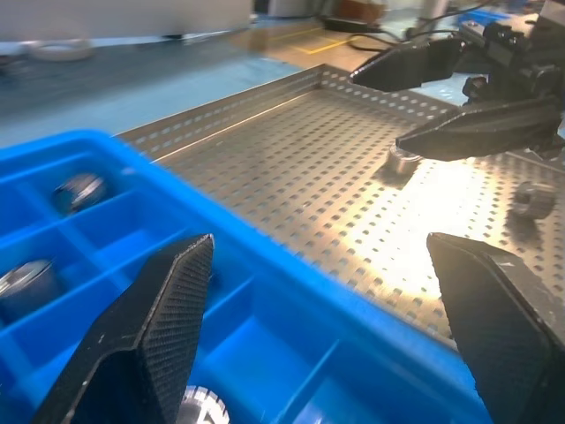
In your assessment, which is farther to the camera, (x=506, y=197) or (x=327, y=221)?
(x=506, y=197)

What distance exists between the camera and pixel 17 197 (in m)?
0.226

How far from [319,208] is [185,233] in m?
0.135

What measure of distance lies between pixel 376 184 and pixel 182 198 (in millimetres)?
214

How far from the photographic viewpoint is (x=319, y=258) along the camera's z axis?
0.856ft

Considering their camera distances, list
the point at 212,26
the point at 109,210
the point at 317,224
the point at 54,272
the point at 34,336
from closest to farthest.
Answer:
the point at 34,336
the point at 54,272
the point at 109,210
the point at 317,224
the point at 212,26

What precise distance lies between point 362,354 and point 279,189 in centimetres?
19.3

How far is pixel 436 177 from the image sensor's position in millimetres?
382

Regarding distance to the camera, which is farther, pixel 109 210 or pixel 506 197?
pixel 506 197

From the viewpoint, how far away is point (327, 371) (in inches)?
6.92

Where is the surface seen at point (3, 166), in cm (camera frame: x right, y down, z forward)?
(-18.0, -3.1, 22.1)

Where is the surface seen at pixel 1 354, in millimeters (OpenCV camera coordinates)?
(-121, 60, 147)

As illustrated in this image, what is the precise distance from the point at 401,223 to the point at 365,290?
9.5cm

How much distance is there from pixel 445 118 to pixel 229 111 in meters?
0.288

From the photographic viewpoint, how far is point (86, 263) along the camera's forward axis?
0.197m

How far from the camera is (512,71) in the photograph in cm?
19.4

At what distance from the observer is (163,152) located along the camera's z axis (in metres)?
0.349

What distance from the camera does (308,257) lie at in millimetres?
261

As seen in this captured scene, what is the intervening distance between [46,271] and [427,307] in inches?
9.13

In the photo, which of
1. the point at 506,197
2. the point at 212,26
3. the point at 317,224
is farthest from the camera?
the point at 212,26

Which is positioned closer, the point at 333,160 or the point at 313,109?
the point at 333,160

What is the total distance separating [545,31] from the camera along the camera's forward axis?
185mm

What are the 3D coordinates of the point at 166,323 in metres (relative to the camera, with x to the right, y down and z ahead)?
(-0.024, 0.022, 0.070)
